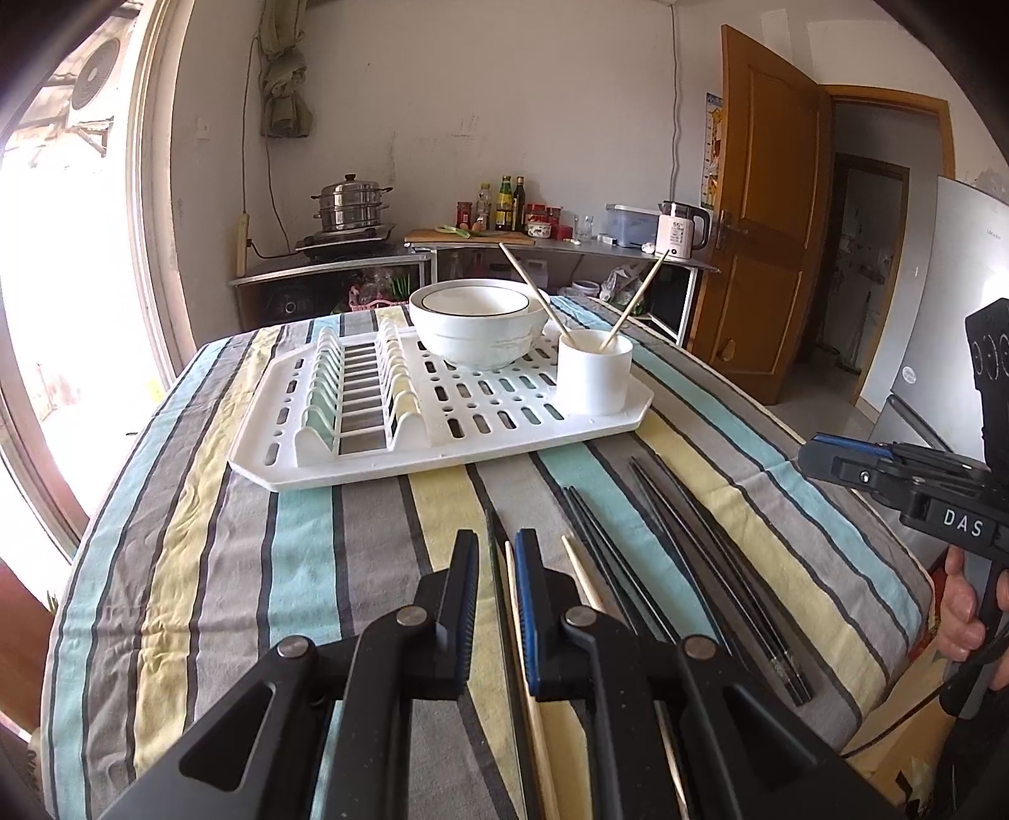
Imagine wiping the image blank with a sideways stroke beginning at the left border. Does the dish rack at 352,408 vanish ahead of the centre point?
yes

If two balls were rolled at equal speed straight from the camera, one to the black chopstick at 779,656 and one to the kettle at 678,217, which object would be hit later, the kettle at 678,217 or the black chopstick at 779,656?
the kettle

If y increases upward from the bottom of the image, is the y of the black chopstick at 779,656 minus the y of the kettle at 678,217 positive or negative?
negative

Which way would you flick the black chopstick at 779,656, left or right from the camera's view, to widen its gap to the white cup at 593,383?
right

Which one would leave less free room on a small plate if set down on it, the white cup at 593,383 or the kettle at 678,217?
the kettle

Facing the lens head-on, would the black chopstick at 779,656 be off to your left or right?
left

